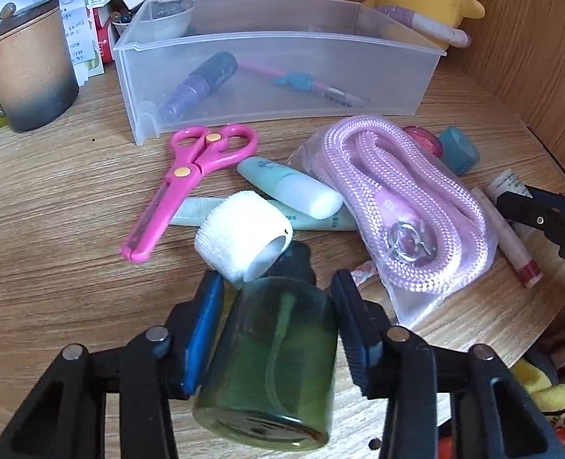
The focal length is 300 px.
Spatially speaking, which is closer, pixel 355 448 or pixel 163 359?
pixel 163 359

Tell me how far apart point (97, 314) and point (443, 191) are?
0.19 metres

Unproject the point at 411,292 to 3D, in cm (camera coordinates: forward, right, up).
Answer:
(11.2, 5.3, -2.7)

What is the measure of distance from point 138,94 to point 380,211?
16.5 centimetres

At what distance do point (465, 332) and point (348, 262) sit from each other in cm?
7.9

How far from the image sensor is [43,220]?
147mm

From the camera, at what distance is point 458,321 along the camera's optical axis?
136 mm

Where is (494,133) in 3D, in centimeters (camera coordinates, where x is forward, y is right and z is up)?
(26.3, 24.6, 10.4)

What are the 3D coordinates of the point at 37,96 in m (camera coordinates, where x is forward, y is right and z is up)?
(0.175, -0.220, 0.112)

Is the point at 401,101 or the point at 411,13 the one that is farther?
the point at 411,13

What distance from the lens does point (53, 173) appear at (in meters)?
0.17

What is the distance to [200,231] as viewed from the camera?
0.12m

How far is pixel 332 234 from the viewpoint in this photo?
0.16 meters

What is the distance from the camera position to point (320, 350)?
0.278 feet

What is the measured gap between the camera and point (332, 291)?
111 millimetres

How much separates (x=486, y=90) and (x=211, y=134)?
42.6 cm

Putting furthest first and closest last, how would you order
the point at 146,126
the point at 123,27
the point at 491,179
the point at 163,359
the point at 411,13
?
the point at 411,13 → the point at 123,27 → the point at 491,179 → the point at 146,126 → the point at 163,359

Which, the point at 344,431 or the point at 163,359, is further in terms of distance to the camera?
the point at 344,431

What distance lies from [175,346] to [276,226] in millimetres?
60

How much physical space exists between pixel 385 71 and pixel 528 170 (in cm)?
19.5

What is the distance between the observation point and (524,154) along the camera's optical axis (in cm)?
24.9

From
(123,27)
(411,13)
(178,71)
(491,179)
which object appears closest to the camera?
(178,71)

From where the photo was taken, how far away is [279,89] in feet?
0.65
